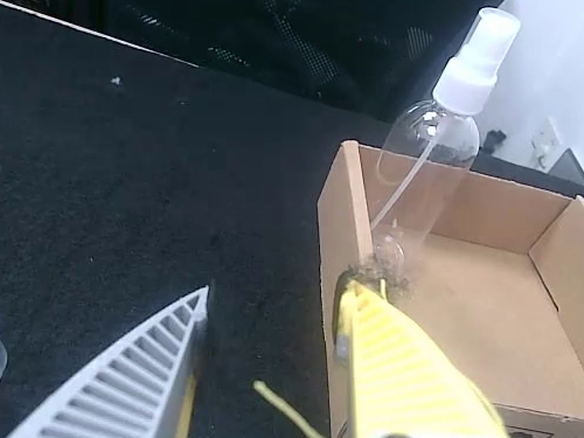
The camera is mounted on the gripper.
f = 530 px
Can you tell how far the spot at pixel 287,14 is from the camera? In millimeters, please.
574 millimeters
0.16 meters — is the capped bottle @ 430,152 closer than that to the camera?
no
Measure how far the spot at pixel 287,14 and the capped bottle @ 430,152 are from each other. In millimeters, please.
378 millimeters
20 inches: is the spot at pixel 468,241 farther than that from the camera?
no
